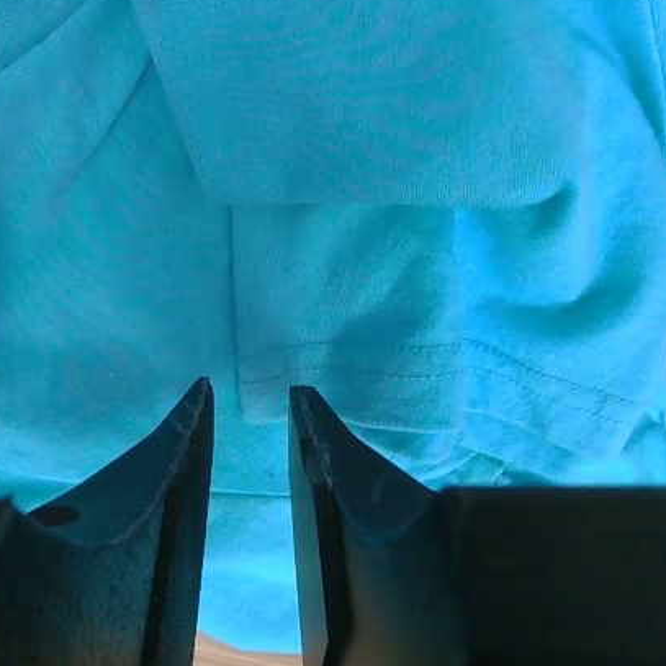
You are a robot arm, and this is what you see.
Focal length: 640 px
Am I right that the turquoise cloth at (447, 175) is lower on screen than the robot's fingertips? no
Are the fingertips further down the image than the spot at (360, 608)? no
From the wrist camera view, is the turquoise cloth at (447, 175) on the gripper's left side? no
